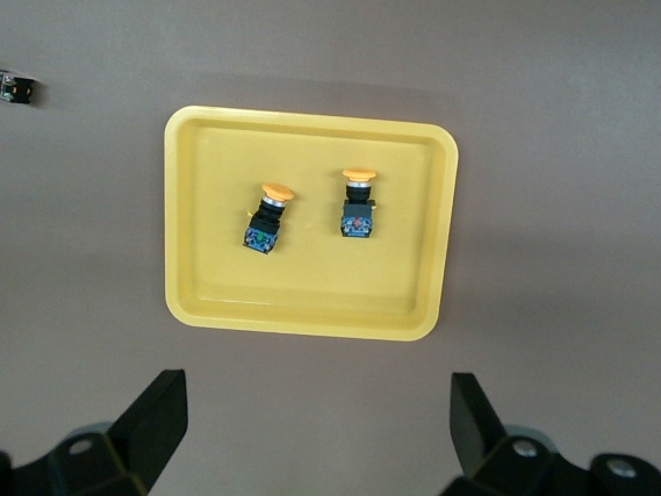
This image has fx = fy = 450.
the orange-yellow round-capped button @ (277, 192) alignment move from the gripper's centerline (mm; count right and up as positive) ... [-78, +49]
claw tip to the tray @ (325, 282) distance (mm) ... 416
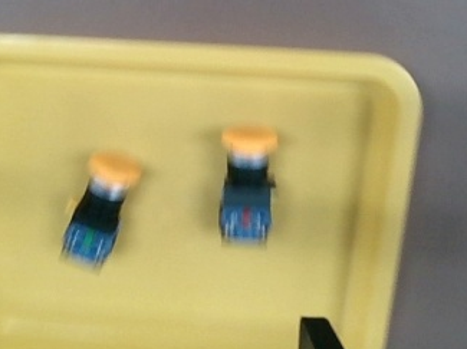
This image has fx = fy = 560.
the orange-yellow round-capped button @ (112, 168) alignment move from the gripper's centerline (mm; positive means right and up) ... [-35, +2]
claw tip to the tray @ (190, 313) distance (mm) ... 290
